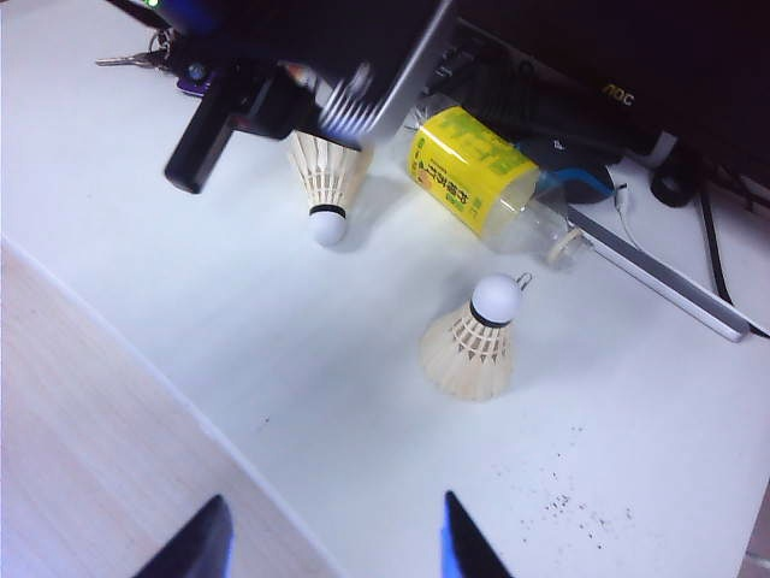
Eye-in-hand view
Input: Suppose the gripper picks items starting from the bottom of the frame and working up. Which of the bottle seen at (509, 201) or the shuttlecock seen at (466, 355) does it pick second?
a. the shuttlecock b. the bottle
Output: b
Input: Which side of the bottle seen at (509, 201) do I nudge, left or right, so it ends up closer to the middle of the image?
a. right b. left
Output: a
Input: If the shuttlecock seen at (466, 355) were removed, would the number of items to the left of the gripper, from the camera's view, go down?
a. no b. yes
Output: a
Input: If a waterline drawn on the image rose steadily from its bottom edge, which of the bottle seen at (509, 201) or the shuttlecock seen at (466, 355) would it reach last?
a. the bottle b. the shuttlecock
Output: a
